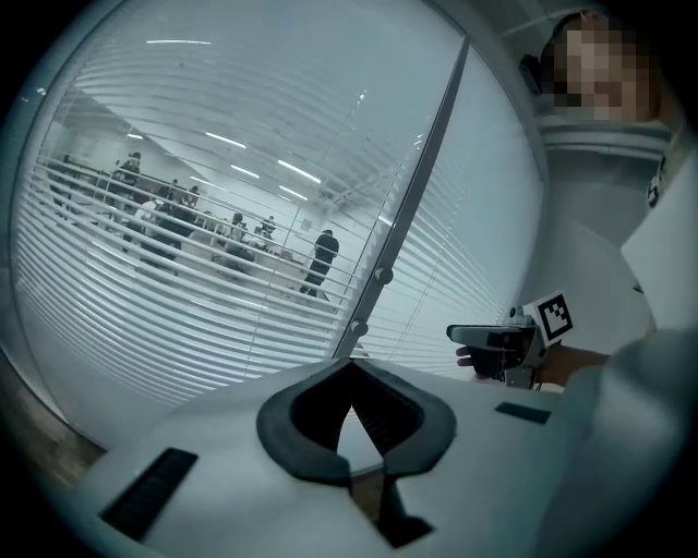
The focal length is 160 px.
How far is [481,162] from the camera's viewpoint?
1.225ft

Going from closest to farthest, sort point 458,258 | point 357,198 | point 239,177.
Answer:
point 239,177 → point 357,198 → point 458,258

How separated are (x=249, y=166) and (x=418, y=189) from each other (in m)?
0.29

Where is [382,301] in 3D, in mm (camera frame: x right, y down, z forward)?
(68, 47, 333)

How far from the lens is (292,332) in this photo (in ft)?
0.91

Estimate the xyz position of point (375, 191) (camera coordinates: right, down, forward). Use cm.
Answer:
(4.6, -15.3, 26.5)

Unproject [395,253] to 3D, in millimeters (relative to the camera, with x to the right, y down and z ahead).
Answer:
(84, -47, 294)

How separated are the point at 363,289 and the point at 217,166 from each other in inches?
11.71

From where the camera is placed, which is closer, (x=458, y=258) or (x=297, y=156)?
(x=297, y=156)

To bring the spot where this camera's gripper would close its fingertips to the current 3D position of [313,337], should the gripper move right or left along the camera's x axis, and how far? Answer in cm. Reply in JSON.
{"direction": "left", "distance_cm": 7.4}

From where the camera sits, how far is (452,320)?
1.565ft

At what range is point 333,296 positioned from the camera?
0.935ft

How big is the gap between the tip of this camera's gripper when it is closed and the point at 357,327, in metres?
0.19

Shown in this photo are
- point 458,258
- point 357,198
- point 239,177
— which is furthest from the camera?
point 458,258

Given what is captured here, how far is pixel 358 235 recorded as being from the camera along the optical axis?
10.81 inches

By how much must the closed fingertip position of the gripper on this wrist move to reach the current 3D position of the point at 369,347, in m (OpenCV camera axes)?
(0.036, 0.101, 0.243)

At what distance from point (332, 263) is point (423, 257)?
215mm

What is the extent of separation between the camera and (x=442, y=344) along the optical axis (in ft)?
1.61

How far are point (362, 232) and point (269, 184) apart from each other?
164 mm

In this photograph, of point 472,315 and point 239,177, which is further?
point 472,315

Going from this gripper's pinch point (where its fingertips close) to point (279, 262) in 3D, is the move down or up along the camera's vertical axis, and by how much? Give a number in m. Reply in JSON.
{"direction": "up", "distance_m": 0.079}

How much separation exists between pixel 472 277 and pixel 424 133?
0.44 m

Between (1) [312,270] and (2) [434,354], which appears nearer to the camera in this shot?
(1) [312,270]

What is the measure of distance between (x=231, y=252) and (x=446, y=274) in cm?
47.6

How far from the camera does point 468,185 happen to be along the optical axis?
0.37 metres

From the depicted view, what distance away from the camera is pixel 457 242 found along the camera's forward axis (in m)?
0.40

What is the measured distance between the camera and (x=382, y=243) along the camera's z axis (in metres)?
0.28
